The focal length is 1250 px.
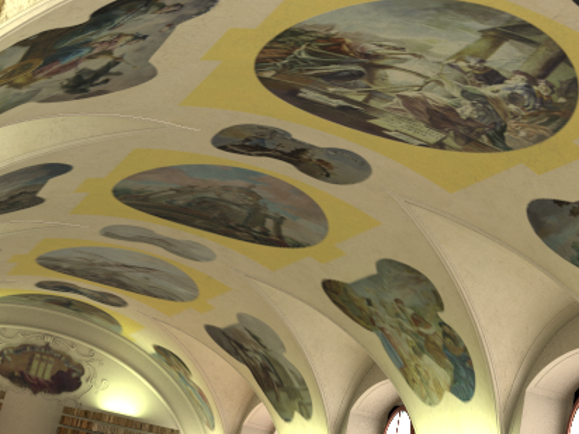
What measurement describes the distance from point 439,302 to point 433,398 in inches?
113

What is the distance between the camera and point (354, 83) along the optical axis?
1572 centimetres

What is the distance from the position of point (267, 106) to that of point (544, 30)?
489cm

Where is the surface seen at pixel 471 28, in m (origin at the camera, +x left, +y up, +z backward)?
(-1.99, 2.06, -13.54)

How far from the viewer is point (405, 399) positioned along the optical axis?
2481 cm

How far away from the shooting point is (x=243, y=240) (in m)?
24.3

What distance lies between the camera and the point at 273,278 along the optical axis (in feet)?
84.6

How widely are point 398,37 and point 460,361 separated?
955cm

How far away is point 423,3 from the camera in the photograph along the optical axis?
13.1 metres

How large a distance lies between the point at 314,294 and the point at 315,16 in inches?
478

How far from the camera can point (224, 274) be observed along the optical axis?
88.9 feet

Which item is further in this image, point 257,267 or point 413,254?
point 257,267

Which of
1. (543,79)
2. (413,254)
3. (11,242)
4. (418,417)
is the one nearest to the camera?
(543,79)

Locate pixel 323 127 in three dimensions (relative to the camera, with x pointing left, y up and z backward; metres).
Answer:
(-0.49, 1.26, -17.51)

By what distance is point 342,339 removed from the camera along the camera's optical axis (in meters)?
27.8

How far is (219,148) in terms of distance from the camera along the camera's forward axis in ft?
62.9

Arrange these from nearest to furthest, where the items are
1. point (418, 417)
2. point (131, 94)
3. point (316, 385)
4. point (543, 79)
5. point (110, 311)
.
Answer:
point (543, 79)
point (131, 94)
point (418, 417)
point (316, 385)
point (110, 311)

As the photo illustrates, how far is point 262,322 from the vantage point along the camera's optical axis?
28.7 metres

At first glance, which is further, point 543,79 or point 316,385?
point 316,385

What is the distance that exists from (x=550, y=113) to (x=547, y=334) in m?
7.28

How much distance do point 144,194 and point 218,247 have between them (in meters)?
3.28

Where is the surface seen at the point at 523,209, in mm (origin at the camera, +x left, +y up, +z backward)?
(-3315, 100, -17454)
